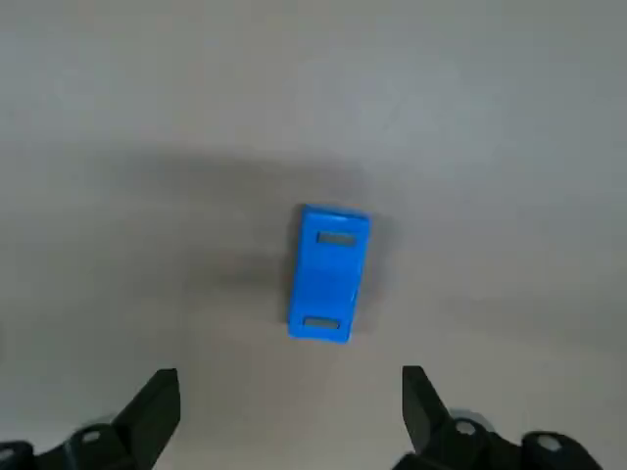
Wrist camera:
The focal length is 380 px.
Depth-wise, the point at (136, 435) or the point at (166, 199): which comes first?
Answer:
The point at (136, 435).
Kindly provide the distance between the point at (166, 199) and the point at (430, 332).
Answer:
Around 25.9 centimeters.
Camera-to-point at (303, 236) range?
Answer:
Around 29.1 centimeters.
please estimate depth for the point at (158, 70)
Answer:
Around 29.5 centimeters.
